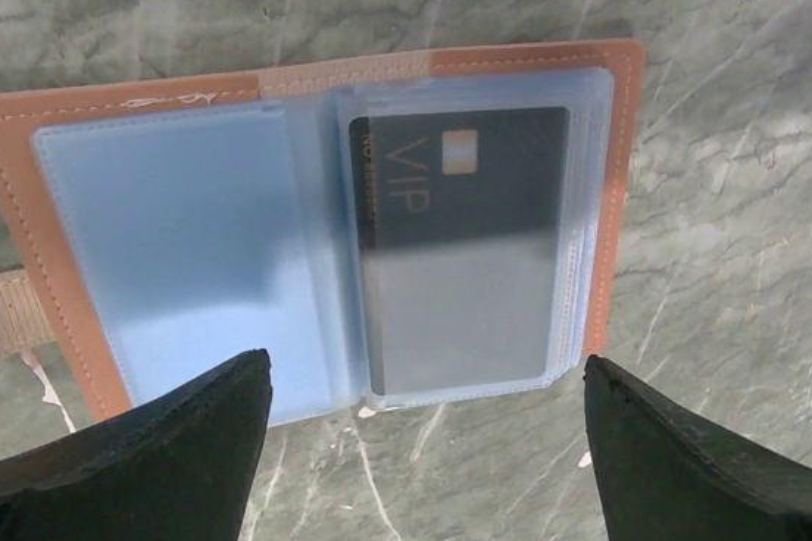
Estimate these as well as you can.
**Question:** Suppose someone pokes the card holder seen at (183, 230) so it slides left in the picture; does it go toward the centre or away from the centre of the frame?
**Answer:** away from the centre

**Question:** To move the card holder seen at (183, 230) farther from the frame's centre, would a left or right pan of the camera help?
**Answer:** right

